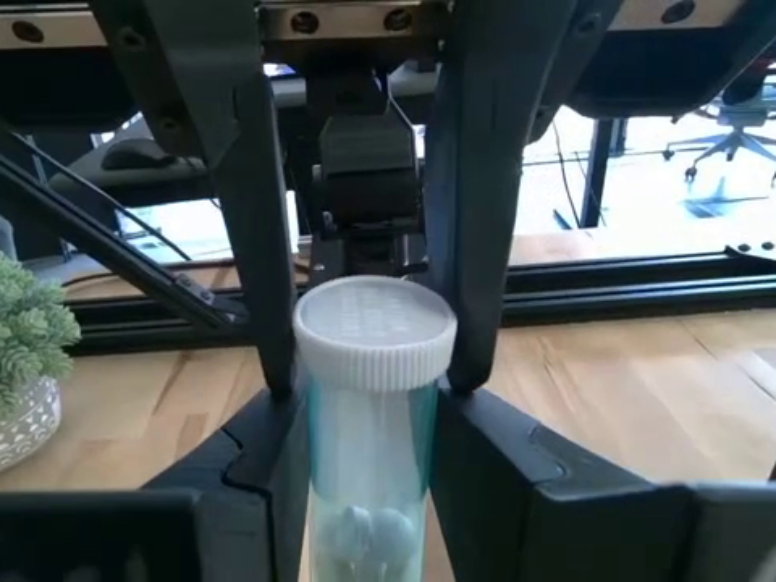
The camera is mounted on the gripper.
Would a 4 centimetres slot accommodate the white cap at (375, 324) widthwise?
Yep.
